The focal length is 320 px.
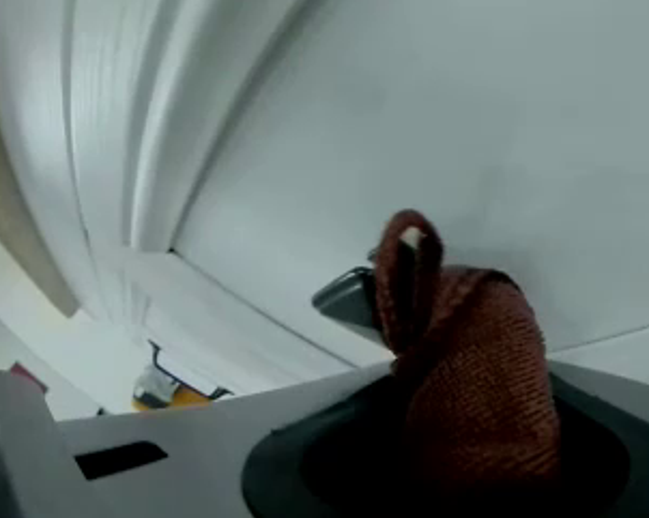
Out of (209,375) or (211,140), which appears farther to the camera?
(209,375)

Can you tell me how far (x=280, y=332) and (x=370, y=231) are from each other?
91 mm

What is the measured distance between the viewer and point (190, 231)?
11.8 centimetres

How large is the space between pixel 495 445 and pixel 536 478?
0.013 metres

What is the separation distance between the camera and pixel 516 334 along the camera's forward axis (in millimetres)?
74

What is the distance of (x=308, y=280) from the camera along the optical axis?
0.111 meters

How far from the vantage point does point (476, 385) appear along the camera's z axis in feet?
0.236

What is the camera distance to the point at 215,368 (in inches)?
11.56

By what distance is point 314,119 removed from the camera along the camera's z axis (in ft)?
0.208

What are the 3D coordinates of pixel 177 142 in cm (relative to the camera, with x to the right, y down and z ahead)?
(-3.9, -2.7, 8.4)

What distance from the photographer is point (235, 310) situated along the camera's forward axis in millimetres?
158

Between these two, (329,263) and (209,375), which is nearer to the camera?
(329,263)

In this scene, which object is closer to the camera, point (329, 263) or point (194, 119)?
point (194, 119)

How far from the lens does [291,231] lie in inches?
3.68

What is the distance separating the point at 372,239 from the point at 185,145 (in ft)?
0.173

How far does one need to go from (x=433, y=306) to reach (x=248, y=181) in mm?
58

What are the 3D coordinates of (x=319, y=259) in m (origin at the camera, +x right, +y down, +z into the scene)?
(-0.002, 0.000, 0.099)

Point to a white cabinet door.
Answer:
[525,20]
